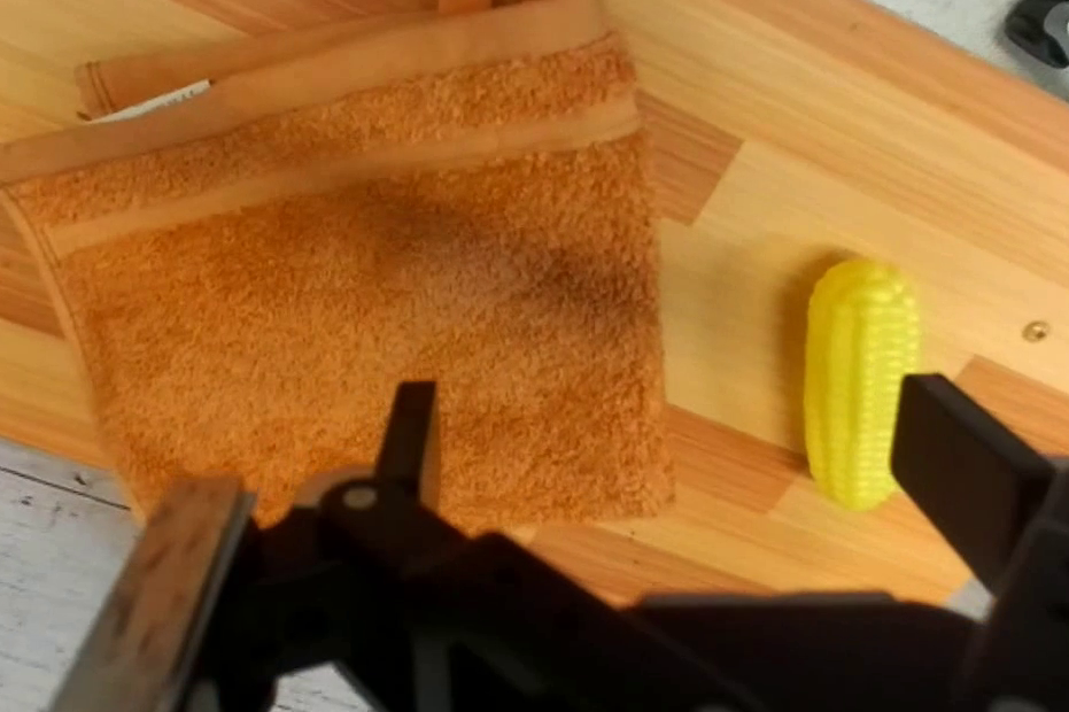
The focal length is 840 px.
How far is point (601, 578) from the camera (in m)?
0.34
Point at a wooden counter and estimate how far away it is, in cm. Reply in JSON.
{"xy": [866, 173], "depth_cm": 25.6}
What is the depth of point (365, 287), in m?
0.25
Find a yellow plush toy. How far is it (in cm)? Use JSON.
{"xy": [858, 380], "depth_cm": 26.4}
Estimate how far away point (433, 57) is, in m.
0.22
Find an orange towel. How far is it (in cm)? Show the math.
Location: (349, 307)
Edges: (89, 386), (650, 192)
Size in the image = sqrt((650 - 89)^2 + (386 - 192)^2) = 594 px
Real size: about 18.0 cm
Depth = focal length * real size / size in the image = 840 * 18.0 / 594 = 25.5 cm
